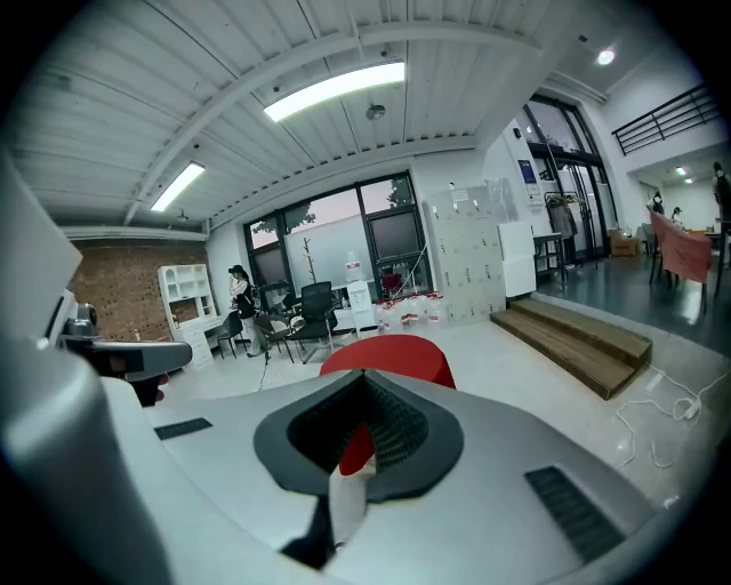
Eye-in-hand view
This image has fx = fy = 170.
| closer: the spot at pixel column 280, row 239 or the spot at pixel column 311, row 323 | The spot at pixel column 311, row 323. |
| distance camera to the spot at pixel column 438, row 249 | 2.0 m. |
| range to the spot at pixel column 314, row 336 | 1.8 m. |
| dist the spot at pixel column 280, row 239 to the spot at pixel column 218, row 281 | 1.8 m. |
